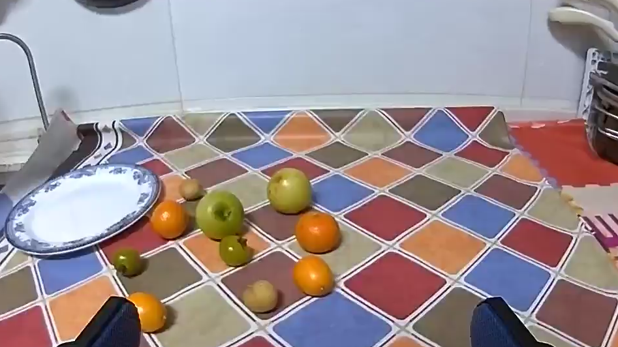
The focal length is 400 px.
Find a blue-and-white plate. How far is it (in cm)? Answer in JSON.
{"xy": [79, 209], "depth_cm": 46.1}
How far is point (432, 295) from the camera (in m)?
0.322
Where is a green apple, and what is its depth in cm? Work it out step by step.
Position in the image: (218, 214)
Endpoints: (195, 215), (243, 215)
Span in the image = 243 − 195 = 48 px
Physical span ≈ 4.8 cm
Distance from the camera = focal length × physical span / span in the image = 400 × 4.8 / 48 = 40.0 cm
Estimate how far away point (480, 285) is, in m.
0.326
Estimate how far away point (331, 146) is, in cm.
60.5
